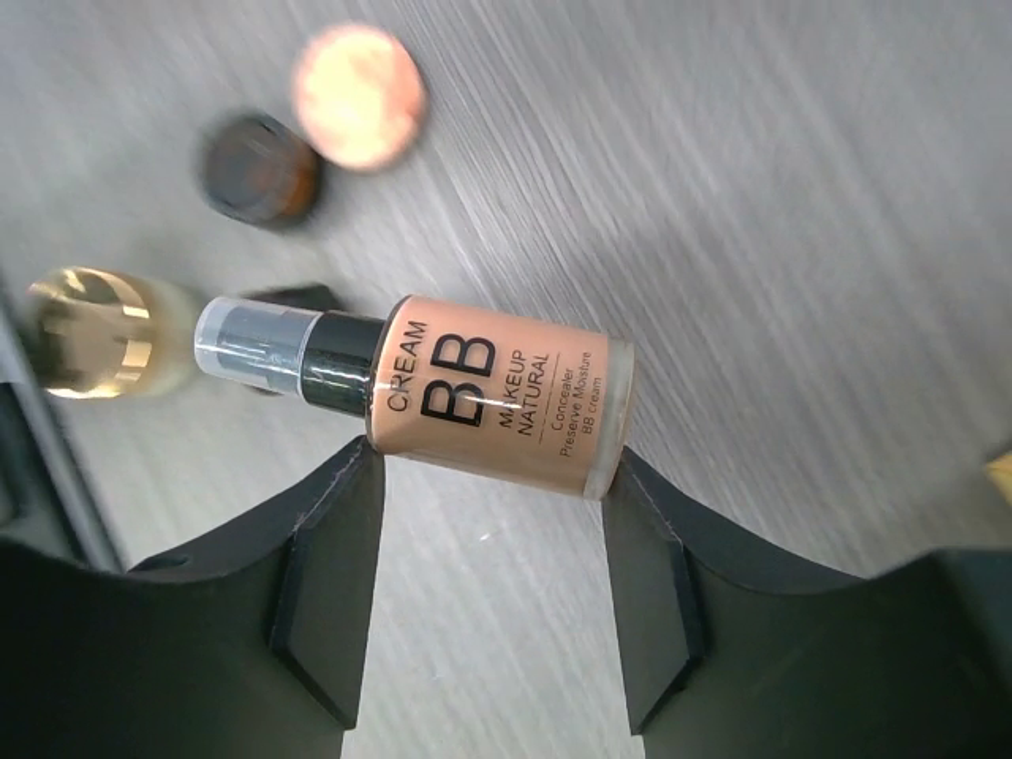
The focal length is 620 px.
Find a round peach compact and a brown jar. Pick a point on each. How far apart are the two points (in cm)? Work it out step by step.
Round peach compact: at (361, 95), depth ~ 26.5 cm
Brown jar: at (258, 166), depth ~ 25.7 cm
Offset in the image plane ~ 5.3 cm
Depth offset = 26.5 - 25.7 = 0.8 cm
Distance = sqrt(offset in the image plane**2 + depth offset**2) = sqrt(5.3**2 + 0.8**2) = 5.4 cm
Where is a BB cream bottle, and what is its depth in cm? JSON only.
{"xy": [498, 396], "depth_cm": 12.4}
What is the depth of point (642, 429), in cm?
26.2
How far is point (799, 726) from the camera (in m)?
0.06
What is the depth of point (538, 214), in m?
0.27
